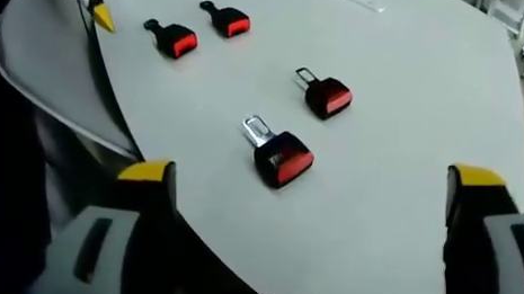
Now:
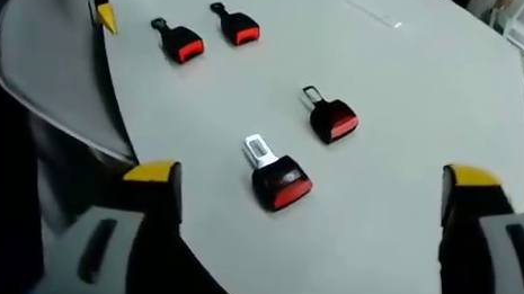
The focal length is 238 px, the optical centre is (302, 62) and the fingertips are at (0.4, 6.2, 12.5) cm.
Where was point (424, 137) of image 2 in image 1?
[418, 113]
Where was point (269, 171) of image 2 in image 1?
[270, 148]
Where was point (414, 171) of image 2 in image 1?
[412, 147]
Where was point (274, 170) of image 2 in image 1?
[275, 147]
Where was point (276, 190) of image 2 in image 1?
[279, 166]
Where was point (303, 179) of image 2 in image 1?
[304, 152]
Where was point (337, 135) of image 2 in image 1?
[333, 110]
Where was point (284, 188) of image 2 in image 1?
[286, 163]
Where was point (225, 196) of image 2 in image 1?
[228, 177]
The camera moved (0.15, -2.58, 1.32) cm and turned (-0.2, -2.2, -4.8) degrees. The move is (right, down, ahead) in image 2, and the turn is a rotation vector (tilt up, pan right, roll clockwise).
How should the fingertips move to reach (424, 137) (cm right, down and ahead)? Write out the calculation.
Match in image 1: (418, 113)
Lens distortion: too large to triangulate
Depth by eye: about 31.5 cm
Right of the camera: about 18.5 cm
Down from the camera: about 11.5 cm
Offset = (right, down, depth) - fingertips = (18.5, 11.5, 31.5) - (0.4, 6.2, 12.5) = (18.1, 5.3, 19.0) cm
Between the fingers? no
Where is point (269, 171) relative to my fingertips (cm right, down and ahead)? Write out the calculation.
Match in image 1: (270, 148)
Lens distortion: too large to triangulate
Depth by eye: about 21.9 cm
Right of the camera: about -3.2 cm
Down from the camera: about 10.9 cm
Offset = (right, down, depth) - fingertips = (-3.2, 10.9, 21.9) - (0.4, 6.2, 12.5) = (-3.6, 4.7, 9.4) cm
Between the fingers? no
